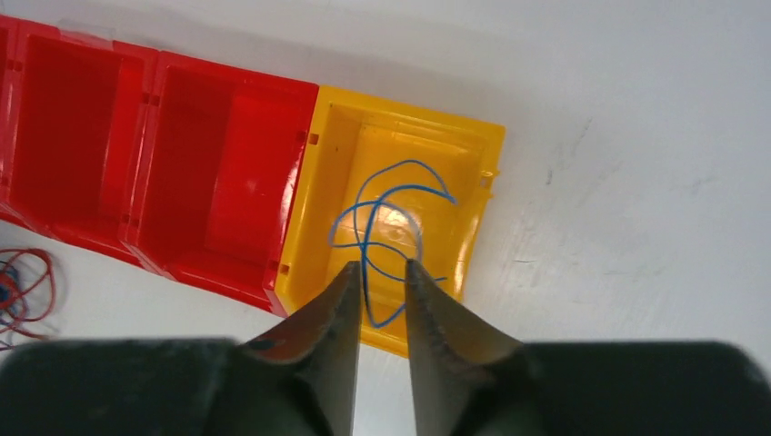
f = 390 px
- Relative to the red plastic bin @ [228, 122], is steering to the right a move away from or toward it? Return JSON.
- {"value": "away from"}
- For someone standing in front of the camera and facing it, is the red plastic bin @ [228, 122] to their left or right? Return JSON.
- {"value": "right"}
